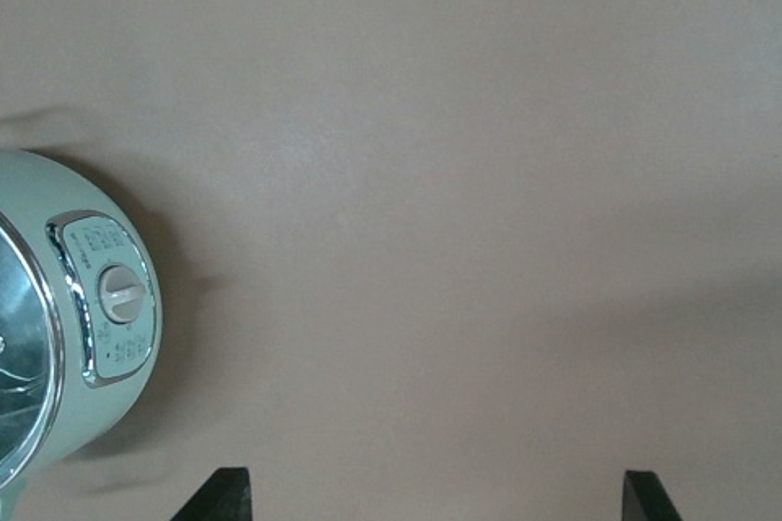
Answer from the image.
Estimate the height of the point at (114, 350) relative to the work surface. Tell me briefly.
Measured up from the work surface, the point at (114, 350) is at 95 millimeters.

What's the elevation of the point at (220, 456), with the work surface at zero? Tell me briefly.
Measured up from the work surface, the point at (220, 456) is at 0 millimeters.

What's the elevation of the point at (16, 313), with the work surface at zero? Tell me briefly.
Relative to the work surface, the height of the point at (16, 313) is 43 millimeters.

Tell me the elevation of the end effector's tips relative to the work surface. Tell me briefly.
The fingertips are 348 millimeters off the work surface.

